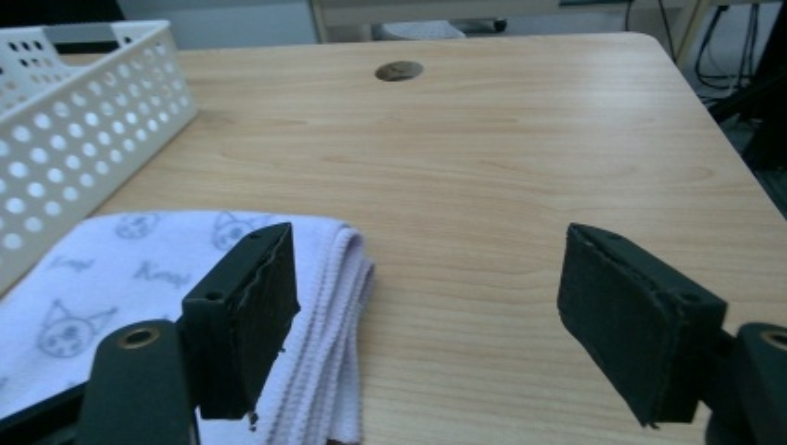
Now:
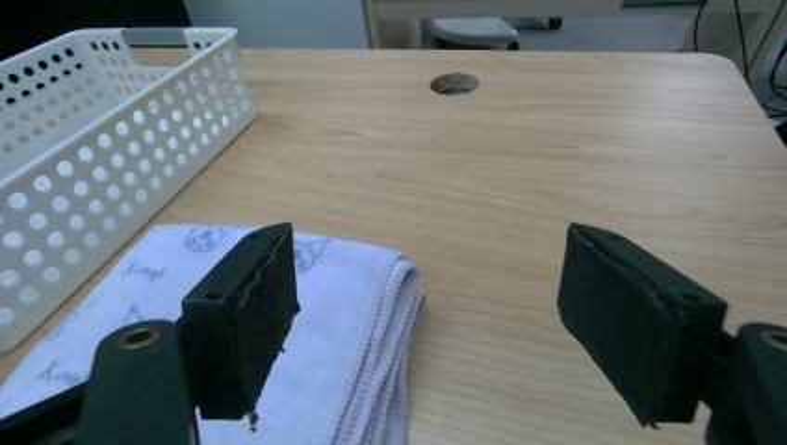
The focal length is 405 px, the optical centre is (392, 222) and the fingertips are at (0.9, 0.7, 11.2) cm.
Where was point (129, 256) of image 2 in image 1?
[53, 252]
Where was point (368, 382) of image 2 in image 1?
[315, 351]
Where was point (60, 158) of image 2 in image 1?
out of view
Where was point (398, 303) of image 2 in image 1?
[343, 270]
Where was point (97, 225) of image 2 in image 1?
[19, 226]
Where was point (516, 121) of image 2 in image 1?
[461, 101]
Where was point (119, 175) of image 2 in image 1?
[43, 171]
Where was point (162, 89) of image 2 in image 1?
[87, 81]
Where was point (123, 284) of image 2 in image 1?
[46, 279]
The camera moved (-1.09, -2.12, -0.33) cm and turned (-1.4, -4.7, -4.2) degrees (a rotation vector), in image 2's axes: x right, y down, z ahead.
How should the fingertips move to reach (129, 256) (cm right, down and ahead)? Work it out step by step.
In image 1: (53, 252)
Lens distortion: small
Corrected for the turn = (53, 252) rotated by (1.4, 4.7, 4.2) degrees = (105, 218)
Shift in y = 218 - 256 = -38 px
Pixels from centre = 218 - 222 = -4 px
Depth = (focal length × move down - pixels from centre × move ahead) / shift = (405 × (-2.12) - (-4) × (-0.33)) / (-38) = (-858.6 - 1.32) / (-38) = -859.92 / (-38) = 22.6 cm
Right of the camera ≈ -14.9 cm
Down from the camera ≈ 2.0 cm
Offset = (right, down, depth) - fingertips = (-14.9, 2.0, 22.6) - (0.9, 0.7, 11.2) = (-15.8, 1.3, 11.4) cm
Is that point where the fingertips would close? no
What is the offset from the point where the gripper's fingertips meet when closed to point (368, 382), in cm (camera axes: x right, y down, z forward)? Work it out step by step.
In image 1: (315, 351)
Lens distortion: small
Corrected for the turn = (315, 351) rotated by (1.4, 4.7, 4.2) degrees = (341, 334)
Shift in y = 334 - 382 = -48 px
Pixels from centre = 334 - 222 = 112 px
Depth = (focal length × move down - pixels from centre × move ahead) / shift = (405 × (-2.12) - 112 × (-0.33)) / (-48) = (-858.6 - (-36.96)) / (-48) = -821.64 / (-48) = 17.1 cm
Right of the camera = (x - centre x) × depth / focal length = (368 - 392) × 17.1 / 405 = -1.0 cm
Down from the camera = (y - centre y) × depth / focal length = (382 - 222) × 17.1 / 405 = 6.8 cm
Offset = (right, down, depth) - fingertips = (-1.0, 6.8, 17.1) - (0.9, 0.7, 11.2) = (-1.9, 6.1, 5.9) cm
Is that point where the fingertips would close? no
